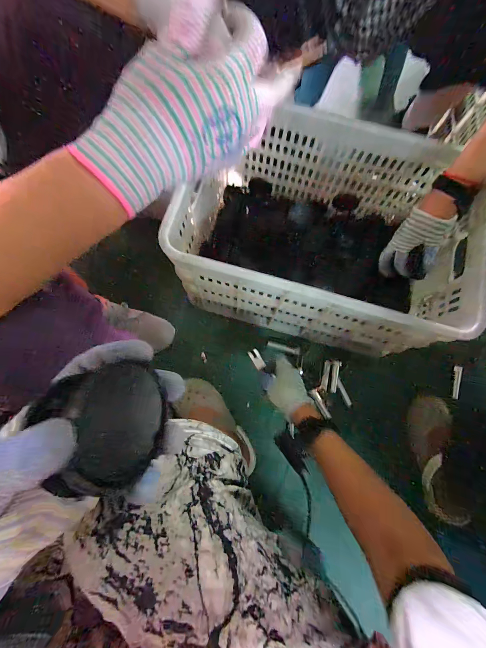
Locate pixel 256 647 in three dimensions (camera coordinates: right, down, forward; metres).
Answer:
(0.010, 0.237, 0.212)

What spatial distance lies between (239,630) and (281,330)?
529mm

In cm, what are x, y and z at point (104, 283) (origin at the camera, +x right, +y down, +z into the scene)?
(-28.4, -8.4, 59.7)

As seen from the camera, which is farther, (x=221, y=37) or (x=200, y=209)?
(x=200, y=209)

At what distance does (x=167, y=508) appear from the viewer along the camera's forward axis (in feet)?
0.662

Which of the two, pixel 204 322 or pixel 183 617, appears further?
pixel 204 322

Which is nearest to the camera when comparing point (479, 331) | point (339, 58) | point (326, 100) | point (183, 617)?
point (183, 617)

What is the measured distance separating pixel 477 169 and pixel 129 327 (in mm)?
716

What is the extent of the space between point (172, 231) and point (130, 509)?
1.308 feet

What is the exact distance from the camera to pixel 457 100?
2.520 feet

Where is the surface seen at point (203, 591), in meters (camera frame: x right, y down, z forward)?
(-0.027, 0.184, 0.199)

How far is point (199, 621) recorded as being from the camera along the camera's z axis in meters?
0.195

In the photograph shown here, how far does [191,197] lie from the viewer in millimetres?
526

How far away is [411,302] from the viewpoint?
63.9 cm

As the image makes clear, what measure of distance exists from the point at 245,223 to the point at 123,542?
72.9 centimetres

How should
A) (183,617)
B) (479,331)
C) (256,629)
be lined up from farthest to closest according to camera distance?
(479,331) → (256,629) → (183,617)

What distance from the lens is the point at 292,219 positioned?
30.15 inches

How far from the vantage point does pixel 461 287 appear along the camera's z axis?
508 millimetres

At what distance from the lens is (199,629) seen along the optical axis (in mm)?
195

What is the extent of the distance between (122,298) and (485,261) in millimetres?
674

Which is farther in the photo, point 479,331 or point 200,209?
point 200,209

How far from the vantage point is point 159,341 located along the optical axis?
2.242ft
